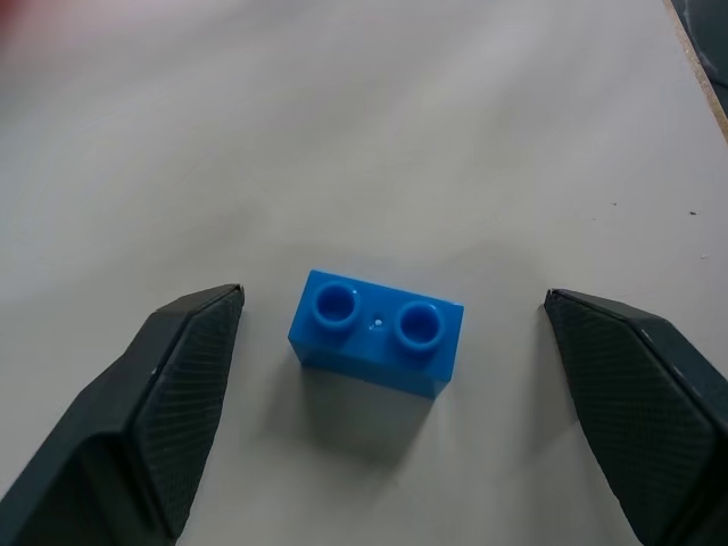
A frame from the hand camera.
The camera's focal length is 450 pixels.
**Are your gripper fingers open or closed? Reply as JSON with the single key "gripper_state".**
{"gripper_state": "open"}

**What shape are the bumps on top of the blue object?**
They are round, like short hollow cylinders.

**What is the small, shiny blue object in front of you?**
It is a plastic toy building brick.

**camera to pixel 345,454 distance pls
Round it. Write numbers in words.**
Nine centimetres

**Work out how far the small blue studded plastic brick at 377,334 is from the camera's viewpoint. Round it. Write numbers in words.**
Eight centimetres

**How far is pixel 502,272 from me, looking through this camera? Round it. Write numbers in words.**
Eleven centimetres

